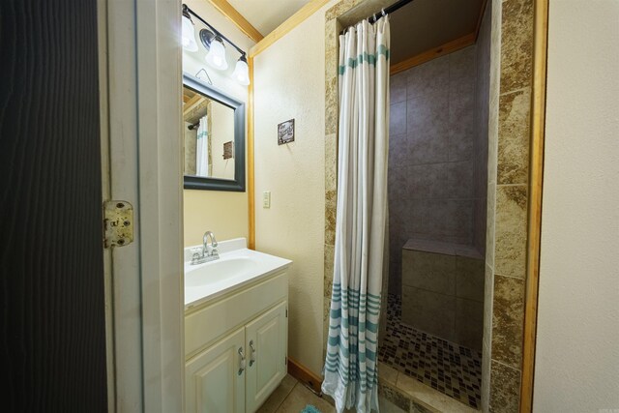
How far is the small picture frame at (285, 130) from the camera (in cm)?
129.6
